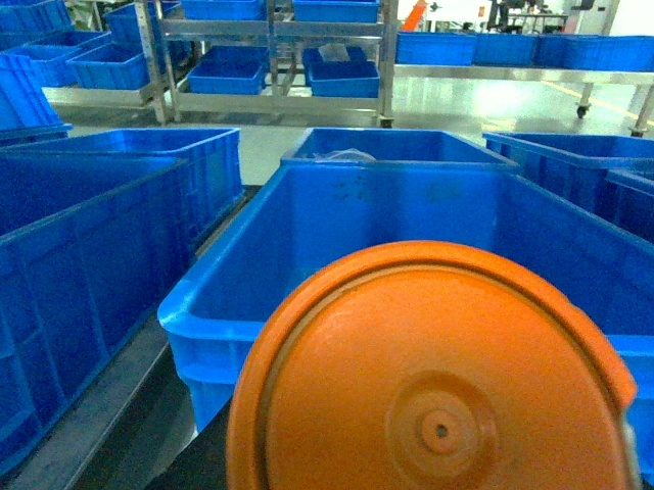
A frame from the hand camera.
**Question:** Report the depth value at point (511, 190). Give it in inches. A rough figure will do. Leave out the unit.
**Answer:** 21

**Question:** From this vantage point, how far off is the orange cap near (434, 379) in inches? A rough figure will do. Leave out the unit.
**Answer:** 3

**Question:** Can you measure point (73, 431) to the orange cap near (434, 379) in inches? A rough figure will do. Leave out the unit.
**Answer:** 14

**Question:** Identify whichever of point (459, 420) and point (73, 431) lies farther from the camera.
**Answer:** point (73, 431)

